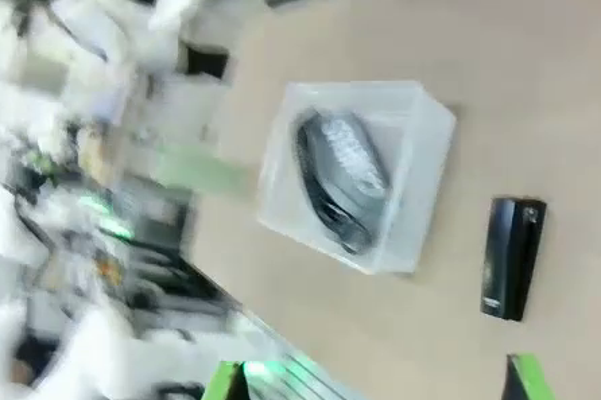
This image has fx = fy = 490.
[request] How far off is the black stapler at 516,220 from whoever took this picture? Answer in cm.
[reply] 42.7 cm
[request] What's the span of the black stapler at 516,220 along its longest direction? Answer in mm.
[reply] 111 mm
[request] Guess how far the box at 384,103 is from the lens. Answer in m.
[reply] 0.589 m
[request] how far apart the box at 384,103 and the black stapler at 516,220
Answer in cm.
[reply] 24.3 cm
